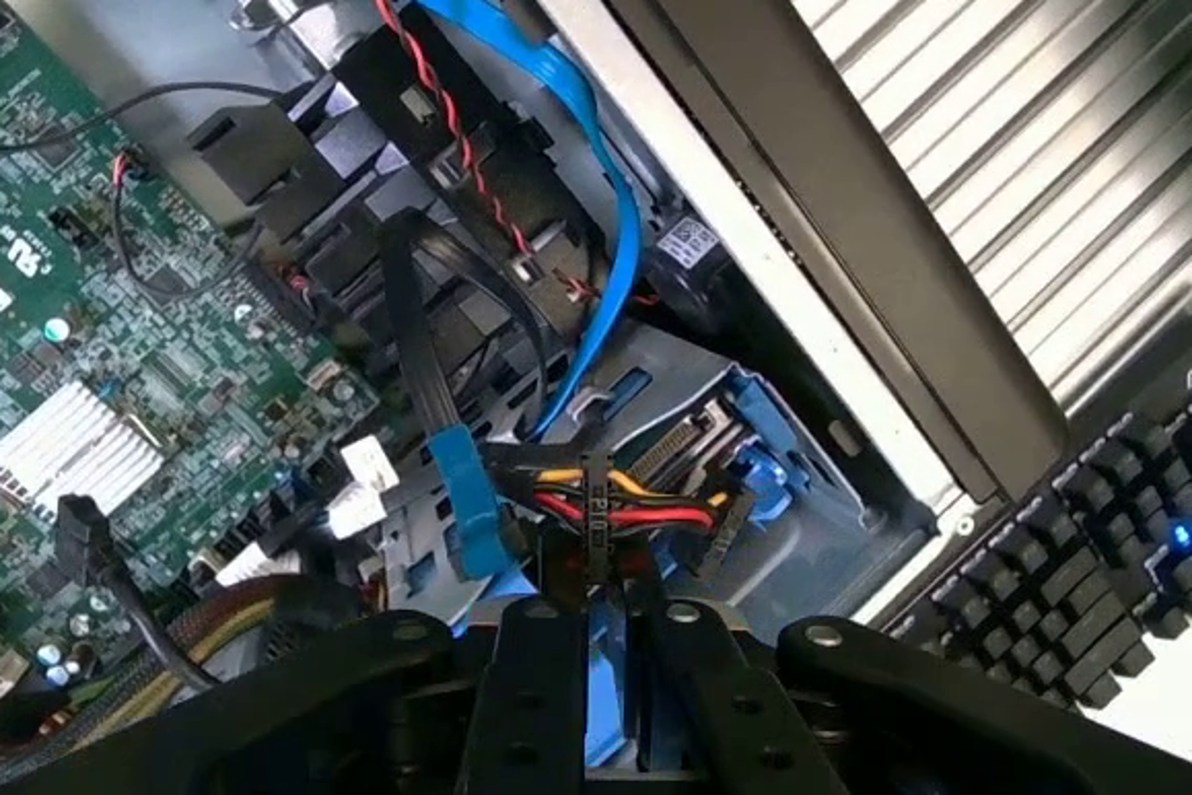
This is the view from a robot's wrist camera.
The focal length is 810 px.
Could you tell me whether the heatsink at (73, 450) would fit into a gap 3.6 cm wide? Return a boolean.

False

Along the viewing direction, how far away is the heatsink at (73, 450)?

28.8 cm.

